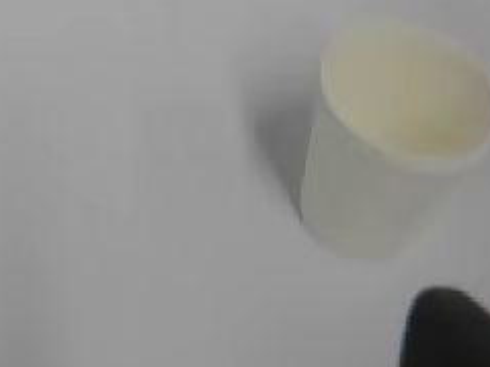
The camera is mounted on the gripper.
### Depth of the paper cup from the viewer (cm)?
~43.4cm

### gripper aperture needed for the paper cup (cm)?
~6.4cm

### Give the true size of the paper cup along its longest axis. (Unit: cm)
~9.6cm

